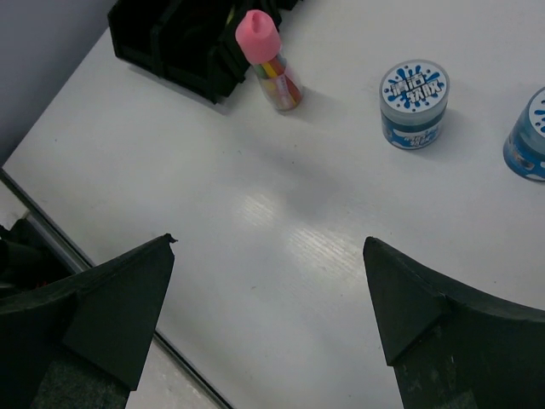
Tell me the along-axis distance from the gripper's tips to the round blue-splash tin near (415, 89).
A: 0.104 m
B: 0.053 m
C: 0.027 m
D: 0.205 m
D
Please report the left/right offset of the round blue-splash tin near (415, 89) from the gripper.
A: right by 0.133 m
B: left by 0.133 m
A
